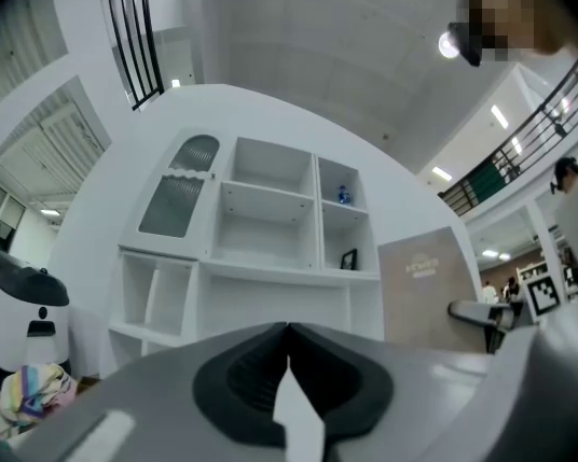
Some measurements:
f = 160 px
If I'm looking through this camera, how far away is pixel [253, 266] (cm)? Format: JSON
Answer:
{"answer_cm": 51.3}
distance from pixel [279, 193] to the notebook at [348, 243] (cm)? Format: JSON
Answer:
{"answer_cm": null}
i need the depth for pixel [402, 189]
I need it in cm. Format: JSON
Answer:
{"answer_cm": 142.4}
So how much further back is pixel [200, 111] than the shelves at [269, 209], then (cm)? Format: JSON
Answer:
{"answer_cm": 53.1}
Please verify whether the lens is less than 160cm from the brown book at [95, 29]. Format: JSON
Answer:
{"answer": null}
